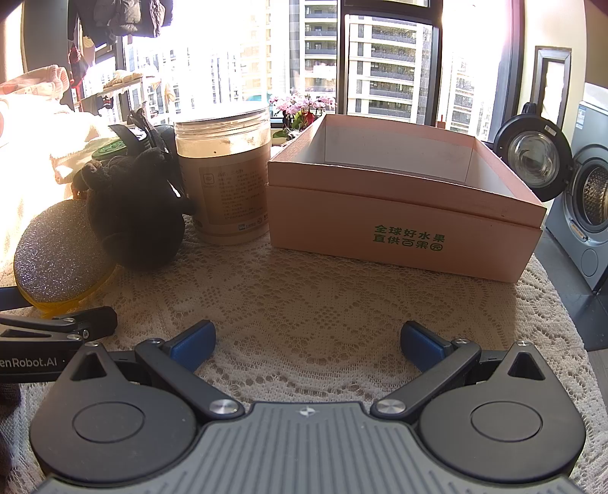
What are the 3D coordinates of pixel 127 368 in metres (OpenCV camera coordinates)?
(-0.056, 0.035, 0.071)

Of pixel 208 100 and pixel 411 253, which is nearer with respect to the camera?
pixel 411 253

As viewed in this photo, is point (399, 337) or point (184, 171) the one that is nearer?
point (399, 337)

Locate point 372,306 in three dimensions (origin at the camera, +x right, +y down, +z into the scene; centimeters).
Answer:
(3.8, 2.8, 15.9)

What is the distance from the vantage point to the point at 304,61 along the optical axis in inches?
67.84

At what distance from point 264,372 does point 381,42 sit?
6.981ft

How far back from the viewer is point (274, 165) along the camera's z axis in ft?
0.557

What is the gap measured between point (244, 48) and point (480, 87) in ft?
5.919

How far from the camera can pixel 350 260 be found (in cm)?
19.2

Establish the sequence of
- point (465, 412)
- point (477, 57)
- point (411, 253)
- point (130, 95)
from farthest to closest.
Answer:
point (130, 95) > point (477, 57) > point (411, 253) > point (465, 412)

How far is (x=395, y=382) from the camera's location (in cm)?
11.8

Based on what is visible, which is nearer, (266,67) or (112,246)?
(112,246)

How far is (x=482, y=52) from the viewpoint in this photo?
1358mm

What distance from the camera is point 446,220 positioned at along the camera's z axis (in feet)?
0.524

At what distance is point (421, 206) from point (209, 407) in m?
0.153

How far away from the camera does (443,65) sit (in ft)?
4.947

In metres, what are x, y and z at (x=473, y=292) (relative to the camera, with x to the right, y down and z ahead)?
(0.109, 0.023, 0.164)

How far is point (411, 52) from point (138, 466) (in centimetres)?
220.1

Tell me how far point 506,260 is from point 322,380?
14.5 cm

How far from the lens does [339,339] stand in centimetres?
14.0

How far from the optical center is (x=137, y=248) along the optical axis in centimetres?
16.2

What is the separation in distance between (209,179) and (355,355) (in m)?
0.142

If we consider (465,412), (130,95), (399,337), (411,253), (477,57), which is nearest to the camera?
(465,412)
